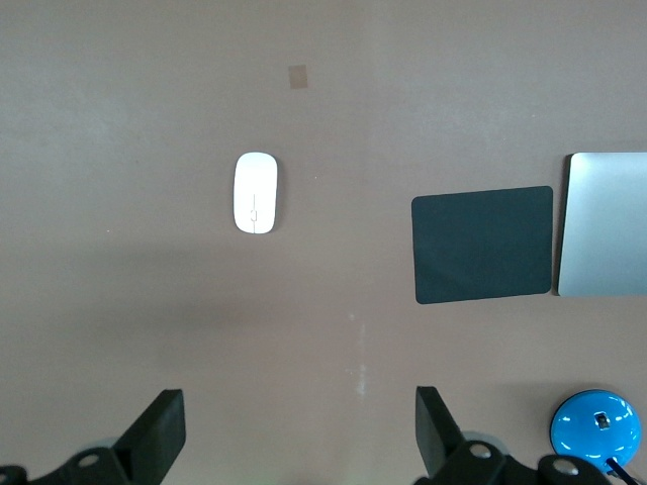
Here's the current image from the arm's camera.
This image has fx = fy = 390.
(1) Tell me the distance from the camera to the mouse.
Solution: about 537 mm
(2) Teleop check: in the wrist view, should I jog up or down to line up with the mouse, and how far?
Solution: up 133 mm
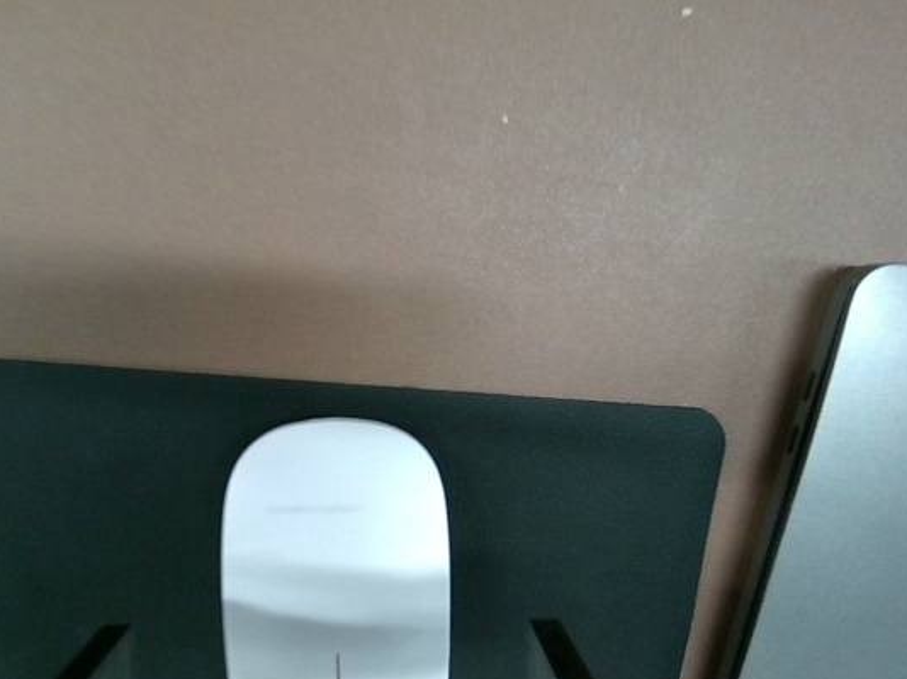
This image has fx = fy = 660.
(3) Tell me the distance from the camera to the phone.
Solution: about 187 mm
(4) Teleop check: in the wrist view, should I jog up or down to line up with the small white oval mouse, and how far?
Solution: up 17 mm
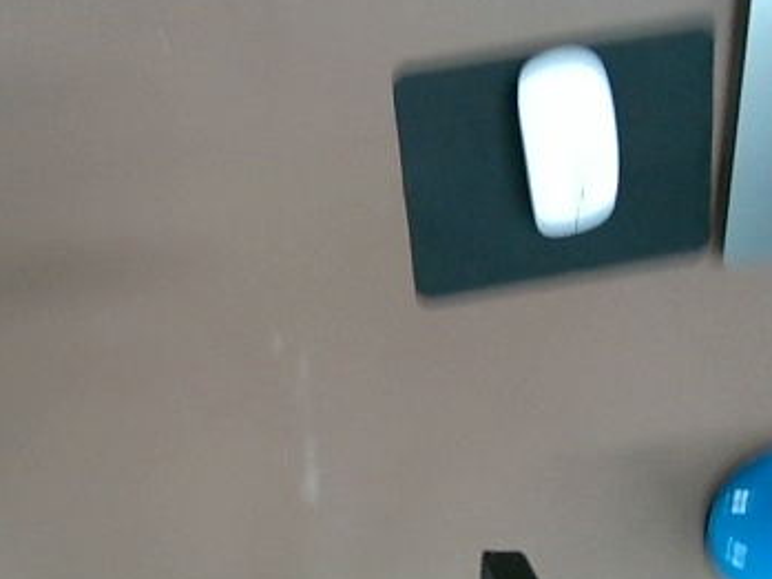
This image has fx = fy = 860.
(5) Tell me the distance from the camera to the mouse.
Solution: about 530 mm
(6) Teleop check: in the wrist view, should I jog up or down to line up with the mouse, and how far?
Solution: up 124 mm
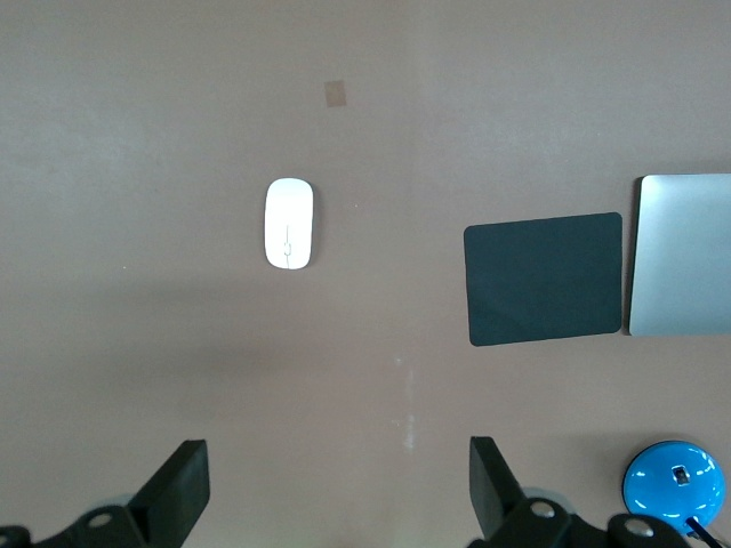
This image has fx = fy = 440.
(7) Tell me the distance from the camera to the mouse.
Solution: about 543 mm
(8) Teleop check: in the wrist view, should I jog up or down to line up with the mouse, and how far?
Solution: up 112 mm
